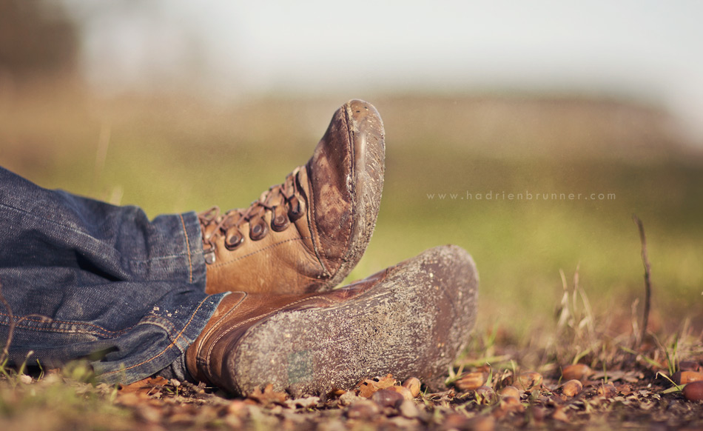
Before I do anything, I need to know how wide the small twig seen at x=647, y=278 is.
About 0.5 cm

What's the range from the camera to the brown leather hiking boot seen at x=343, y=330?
About 59.9 cm

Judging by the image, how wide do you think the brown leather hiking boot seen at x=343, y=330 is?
About 8.4 cm

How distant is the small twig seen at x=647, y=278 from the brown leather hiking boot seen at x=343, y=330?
About 35.3 cm

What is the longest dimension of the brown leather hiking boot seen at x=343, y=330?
About 25.9 cm

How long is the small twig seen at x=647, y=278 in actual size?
About 13.3 cm

